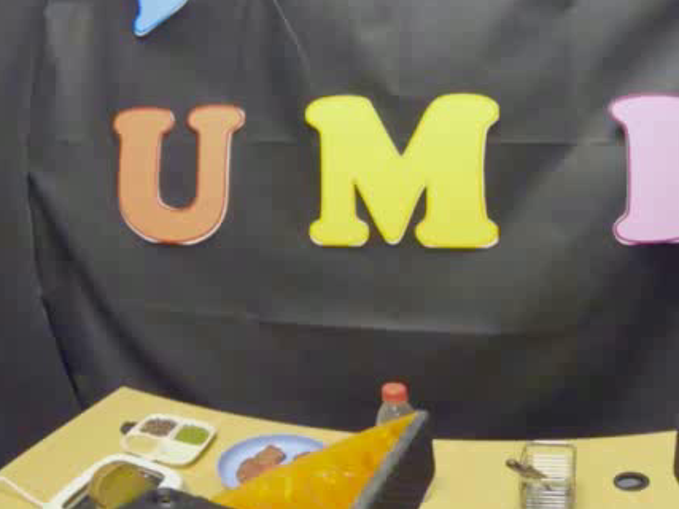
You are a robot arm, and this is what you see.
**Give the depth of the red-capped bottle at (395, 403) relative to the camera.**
Approximately 0.635 meters.

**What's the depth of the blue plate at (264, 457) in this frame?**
Approximately 0.795 meters.

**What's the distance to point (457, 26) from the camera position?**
Approximately 0.832 meters.

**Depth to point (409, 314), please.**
Approximately 0.961 meters.

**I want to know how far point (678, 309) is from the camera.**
Approximately 0.813 meters.

